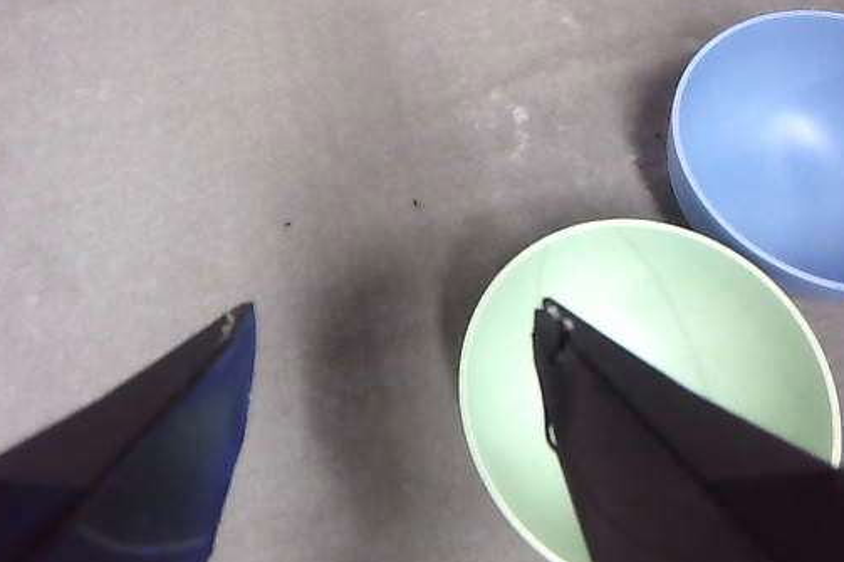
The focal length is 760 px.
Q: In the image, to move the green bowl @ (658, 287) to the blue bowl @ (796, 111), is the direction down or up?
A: Up.
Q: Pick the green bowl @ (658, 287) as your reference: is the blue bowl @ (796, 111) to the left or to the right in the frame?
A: Right.
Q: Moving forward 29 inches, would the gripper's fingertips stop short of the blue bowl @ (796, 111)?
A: No.
